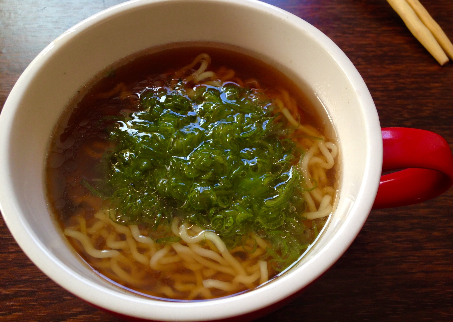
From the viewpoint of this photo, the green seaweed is 17.5 cm away.
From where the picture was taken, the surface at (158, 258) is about 17.0 cm away.
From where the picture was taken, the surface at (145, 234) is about 17.3 cm away.
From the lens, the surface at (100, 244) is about 17.0 cm away.
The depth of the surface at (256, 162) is 18.0 cm.
